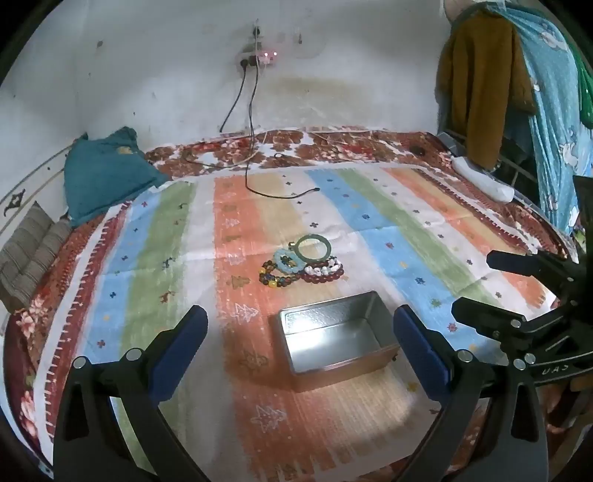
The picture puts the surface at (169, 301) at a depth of 13.5 inches.
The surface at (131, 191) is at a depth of 24.3 inches.
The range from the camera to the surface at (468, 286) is 15.4 inches.
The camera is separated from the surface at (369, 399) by 9.2 inches.
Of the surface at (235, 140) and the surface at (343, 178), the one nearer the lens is the surface at (343, 178).
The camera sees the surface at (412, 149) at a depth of 41.5 inches.
